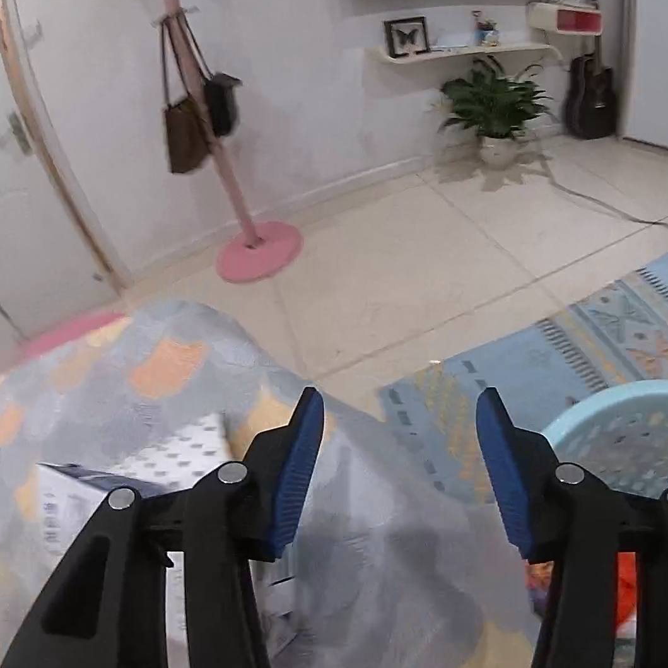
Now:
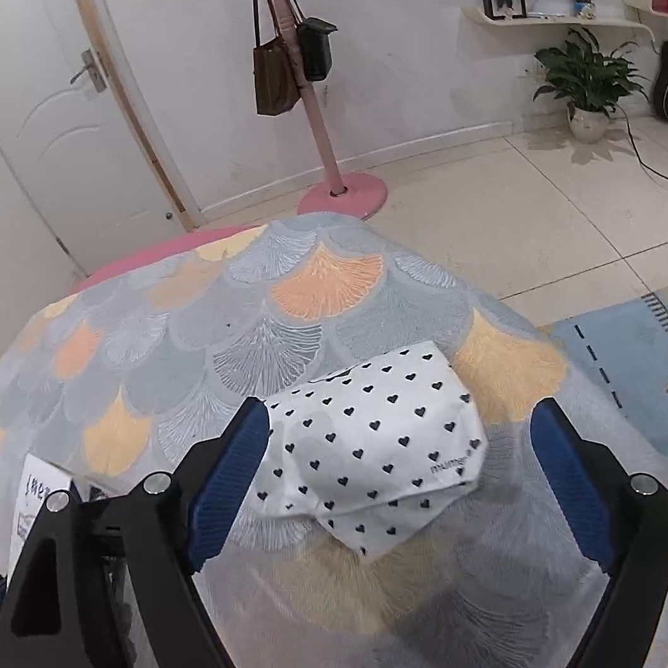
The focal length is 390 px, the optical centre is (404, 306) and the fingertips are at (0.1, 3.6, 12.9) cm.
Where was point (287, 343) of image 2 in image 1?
[140, 417]
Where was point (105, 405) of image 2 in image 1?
[29, 469]
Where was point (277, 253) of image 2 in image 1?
[138, 341]
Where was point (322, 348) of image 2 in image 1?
[161, 421]
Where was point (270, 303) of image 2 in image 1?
[130, 384]
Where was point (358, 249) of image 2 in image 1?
[190, 336]
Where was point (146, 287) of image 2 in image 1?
[51, 371]
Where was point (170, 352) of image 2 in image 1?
[68, 424]
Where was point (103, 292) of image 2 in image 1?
[22, 375]
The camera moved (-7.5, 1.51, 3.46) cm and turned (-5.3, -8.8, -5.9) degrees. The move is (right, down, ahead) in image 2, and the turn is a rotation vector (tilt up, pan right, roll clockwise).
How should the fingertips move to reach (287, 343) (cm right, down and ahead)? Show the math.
Match in image 1: (140, 417)
Lens distortion: too large to triangulate
Estimated depth ≈ 17.2 cm
Right of the camera ≈ -5.3 cm
Down from the camera ≈ 1.7 cm
Offset = (right, down, depth) - fingertips = (-5.3, 1.7, 17.2) - (0.1, 3.6, 12.9) = (-5.4, -1.9, 4.3) cm
If I closed now, would that point be between the fingertips? no
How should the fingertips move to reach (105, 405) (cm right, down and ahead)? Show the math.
Match in image 1: (29, 469)
Lens distortion: too large to triangulate
Estimated depth ≈ 16.9 cm
Right of the camera ≈ -17.2 cm
Down from the camera ≈ 5.7 cm
Offset = (right, down, depth) - fingertips = (-17.2, 5.7, 16.9) - (0.1, 3.6, 12.9) = (-17.3, 2.1, 4.0) cm
If I closed now, would that point be between the fingertips? no
